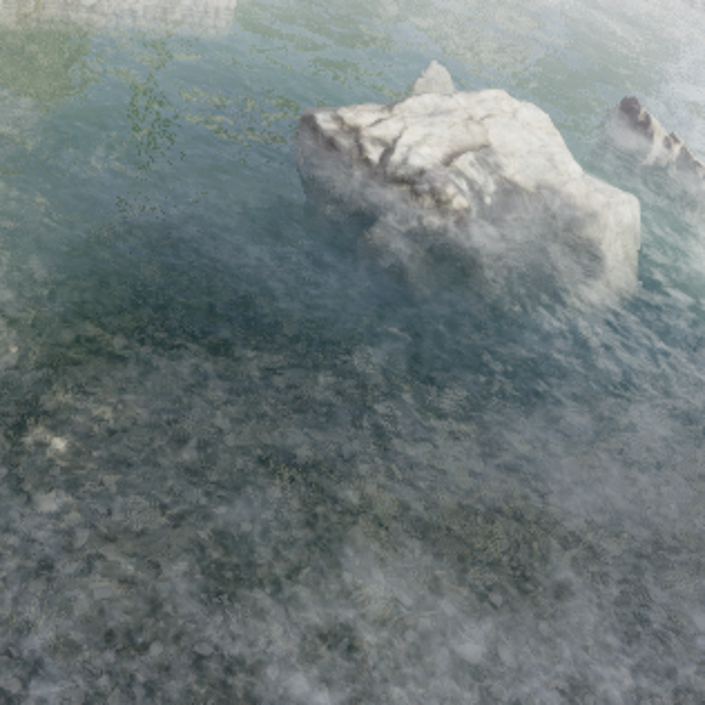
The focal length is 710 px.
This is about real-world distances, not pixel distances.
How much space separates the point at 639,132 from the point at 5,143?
43.1 ft

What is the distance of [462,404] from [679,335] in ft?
18.6

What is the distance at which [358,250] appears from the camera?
1145 cm

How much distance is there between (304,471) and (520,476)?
2942 mm

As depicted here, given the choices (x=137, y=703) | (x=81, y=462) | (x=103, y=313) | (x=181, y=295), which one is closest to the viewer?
(x=137, y=703)

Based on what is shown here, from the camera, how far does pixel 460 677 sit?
7162 mm

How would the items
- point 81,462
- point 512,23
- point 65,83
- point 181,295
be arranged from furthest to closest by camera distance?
point 512,23 > point 65,83 > point 181,295 > point 81,462

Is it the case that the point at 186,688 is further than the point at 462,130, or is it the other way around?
the point at 462,130

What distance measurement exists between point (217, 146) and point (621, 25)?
745 inches

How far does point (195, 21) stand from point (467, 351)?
373 inches

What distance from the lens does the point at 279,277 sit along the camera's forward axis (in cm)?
1064

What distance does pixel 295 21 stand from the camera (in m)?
16.7

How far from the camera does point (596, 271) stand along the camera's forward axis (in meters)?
13.4

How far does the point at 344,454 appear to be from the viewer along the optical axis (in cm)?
872

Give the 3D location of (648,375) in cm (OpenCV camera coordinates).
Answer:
(461, 31, 1242)

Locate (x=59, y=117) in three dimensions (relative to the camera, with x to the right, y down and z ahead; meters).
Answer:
(-4.98, -4.00, 11.23)

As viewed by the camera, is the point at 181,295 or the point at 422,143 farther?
the point at 422,143

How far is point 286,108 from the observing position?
14182mm

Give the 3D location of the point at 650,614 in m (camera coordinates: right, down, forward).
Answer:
(3.13, 2.80, 8.60)

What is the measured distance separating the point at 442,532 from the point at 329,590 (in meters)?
1.68

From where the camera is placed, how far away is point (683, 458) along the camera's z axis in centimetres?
1114

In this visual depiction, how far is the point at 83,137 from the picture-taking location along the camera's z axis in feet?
36.5
